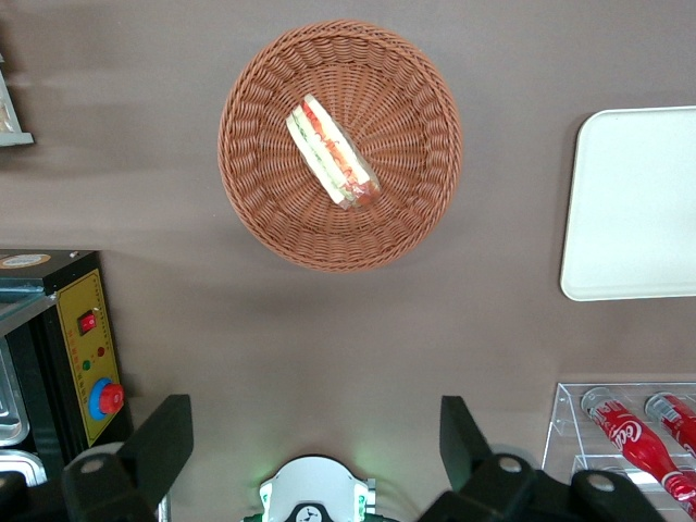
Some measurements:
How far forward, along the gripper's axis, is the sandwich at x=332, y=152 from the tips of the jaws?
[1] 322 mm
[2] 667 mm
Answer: 1
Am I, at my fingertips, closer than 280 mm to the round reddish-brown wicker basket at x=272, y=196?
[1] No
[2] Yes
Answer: 1
